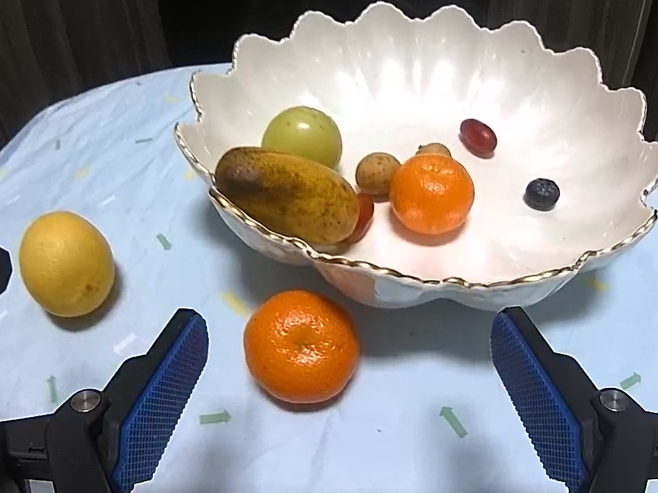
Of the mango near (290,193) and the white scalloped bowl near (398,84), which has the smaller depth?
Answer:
mango
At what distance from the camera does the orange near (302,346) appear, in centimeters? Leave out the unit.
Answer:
15.3
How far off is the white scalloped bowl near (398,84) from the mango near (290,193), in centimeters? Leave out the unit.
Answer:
20.1
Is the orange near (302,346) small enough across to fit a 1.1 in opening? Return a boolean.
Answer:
False
